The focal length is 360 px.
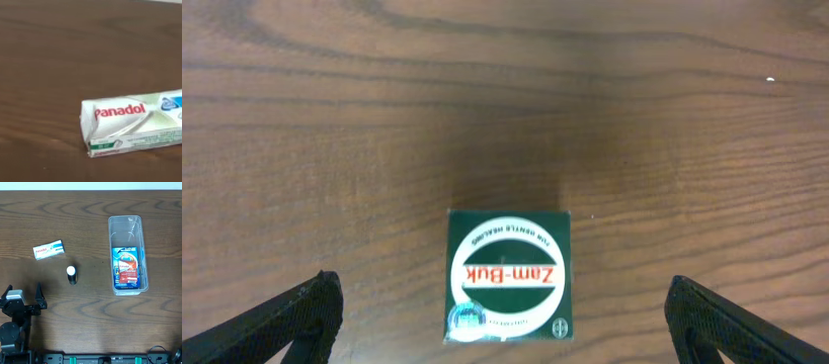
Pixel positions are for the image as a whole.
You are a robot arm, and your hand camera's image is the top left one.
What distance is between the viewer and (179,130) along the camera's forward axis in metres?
0.321

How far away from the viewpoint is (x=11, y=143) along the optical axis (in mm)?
332

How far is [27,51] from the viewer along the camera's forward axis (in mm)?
455

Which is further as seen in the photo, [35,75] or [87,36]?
[87,36]

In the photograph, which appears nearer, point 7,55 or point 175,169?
point 175,169

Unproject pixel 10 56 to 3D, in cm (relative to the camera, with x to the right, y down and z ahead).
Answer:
(-9.8, -4.3, 44.6)

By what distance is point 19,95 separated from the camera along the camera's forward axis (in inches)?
15.27

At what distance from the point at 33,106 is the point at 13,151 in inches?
2.42

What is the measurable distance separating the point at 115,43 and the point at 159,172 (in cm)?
21.3

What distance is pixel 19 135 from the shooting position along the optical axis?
1.116ft

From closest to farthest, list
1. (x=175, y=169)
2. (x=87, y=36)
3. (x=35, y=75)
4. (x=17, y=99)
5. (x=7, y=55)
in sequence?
(x=175, y=169)
(x=17, y=99)
(x=35, y=75)
(x=7, y=55)
(x=87, y=36)

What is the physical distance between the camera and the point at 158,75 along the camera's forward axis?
16.80 inches

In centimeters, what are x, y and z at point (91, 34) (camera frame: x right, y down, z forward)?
(0.0, -7.9, 49.8)

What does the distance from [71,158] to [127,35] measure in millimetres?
234

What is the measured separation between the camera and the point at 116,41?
485 millimetres

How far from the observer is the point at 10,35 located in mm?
486
